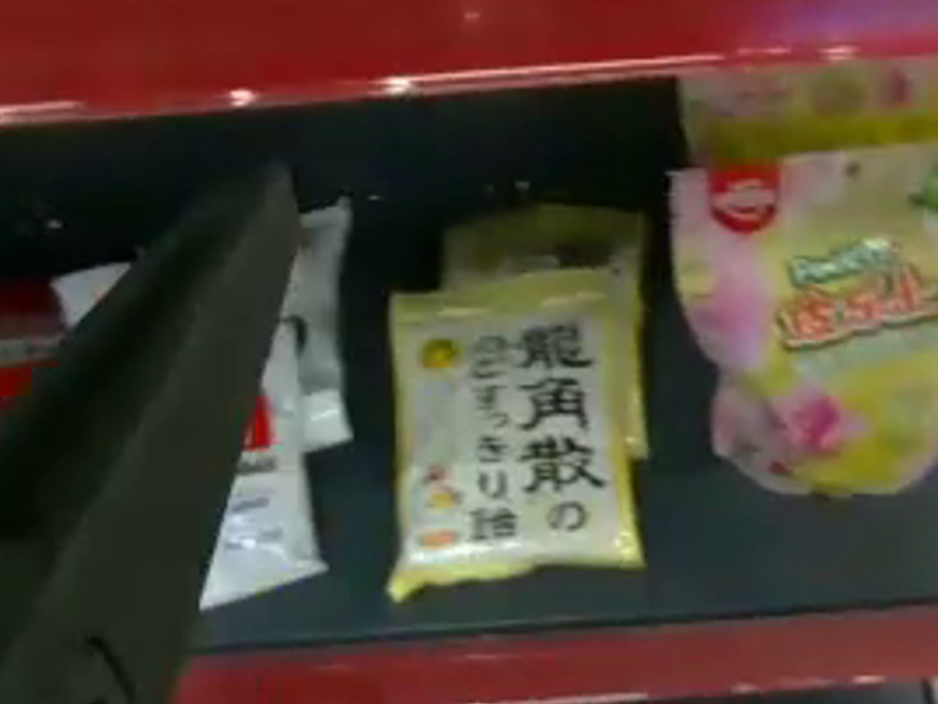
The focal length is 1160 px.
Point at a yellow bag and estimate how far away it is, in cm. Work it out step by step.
Position in the image: (512, 348)
Edge pixels: (400, 434), (642, 434)
Apparent size = 642 - 400 = 242 px
Actual size: about 13.3 cm
Depth = focal length * actual size / apparent size = 1160 * 13.3 / 242 = 63.8 cm
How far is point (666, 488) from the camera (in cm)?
63.7
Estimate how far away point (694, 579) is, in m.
0.602
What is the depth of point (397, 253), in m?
0.756
